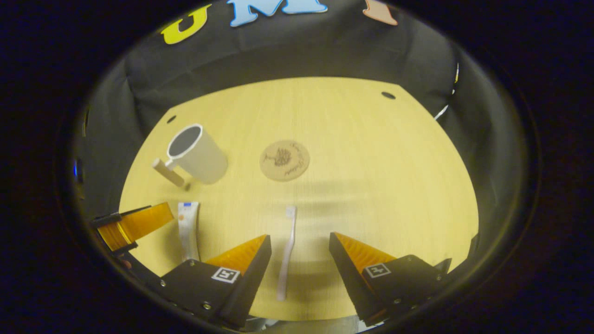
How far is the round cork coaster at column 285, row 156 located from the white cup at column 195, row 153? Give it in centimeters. 16.5 cm
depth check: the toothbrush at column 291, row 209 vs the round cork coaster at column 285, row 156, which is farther the round cork coaster
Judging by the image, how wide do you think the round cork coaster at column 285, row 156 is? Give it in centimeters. 9.5 cm
